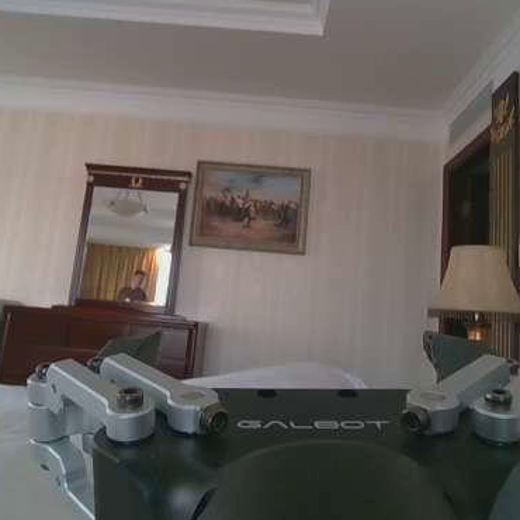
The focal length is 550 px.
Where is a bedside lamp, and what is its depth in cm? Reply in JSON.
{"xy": [478, 287], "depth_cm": 234.6}
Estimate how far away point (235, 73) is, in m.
3.618
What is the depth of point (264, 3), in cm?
299.4
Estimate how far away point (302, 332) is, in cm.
366.0
